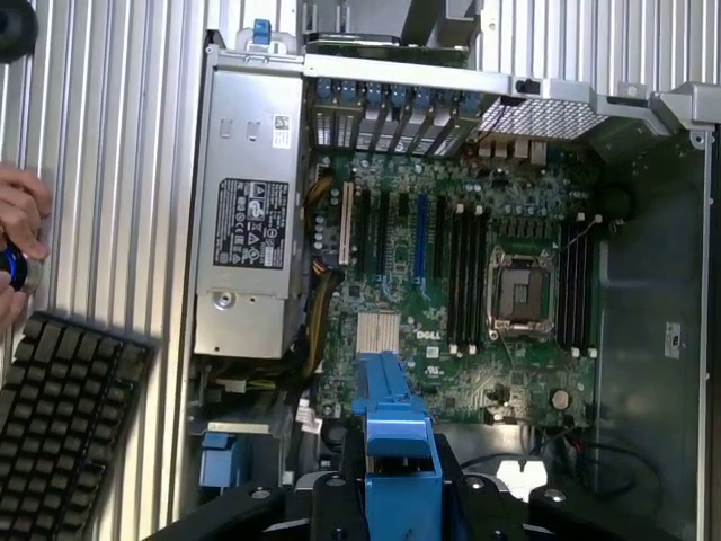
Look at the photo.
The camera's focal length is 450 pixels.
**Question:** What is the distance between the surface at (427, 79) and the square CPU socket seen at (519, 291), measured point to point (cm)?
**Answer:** About 25.9 centimeters apart.

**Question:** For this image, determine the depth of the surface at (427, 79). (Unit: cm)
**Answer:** Its depth is about 33.2 centimeters.

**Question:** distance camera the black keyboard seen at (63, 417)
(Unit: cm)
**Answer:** Approximately 43.0 centimeters.

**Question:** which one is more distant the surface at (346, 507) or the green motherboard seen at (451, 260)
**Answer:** The more distant is the green motherboard seen at (451, 260).

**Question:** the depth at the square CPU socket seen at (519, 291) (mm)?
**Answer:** Depth: 487 millimeters.

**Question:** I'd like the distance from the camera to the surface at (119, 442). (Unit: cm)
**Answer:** 45.3 centimeters or so.

